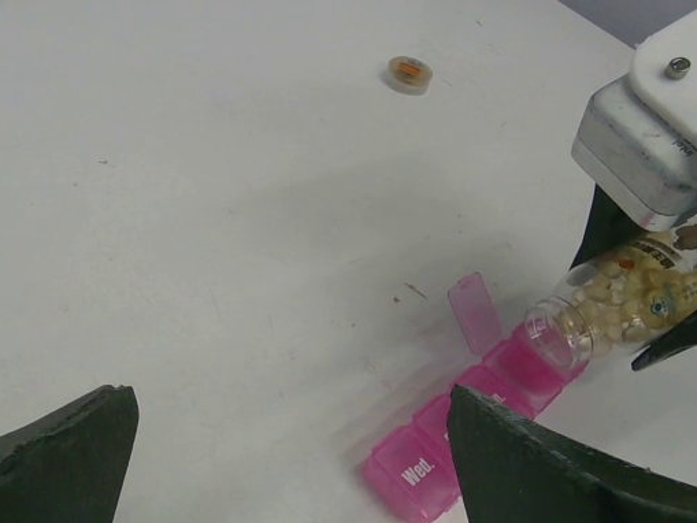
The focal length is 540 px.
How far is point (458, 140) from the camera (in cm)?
43.2
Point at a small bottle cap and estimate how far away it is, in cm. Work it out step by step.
Pixel: (407, 75)
Edge pixels: (388, 71), (430, 79)
Size in pixels = sqrt((430 - 388)**2 + (79 - 71)**2) = 43 px
Actual size ~ 3.7 cm
Depth = focal length * actual size / size in pixels = 540 * 3.7 / 43 = 46.5 cm
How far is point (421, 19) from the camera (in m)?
0.56
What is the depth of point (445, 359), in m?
0.30
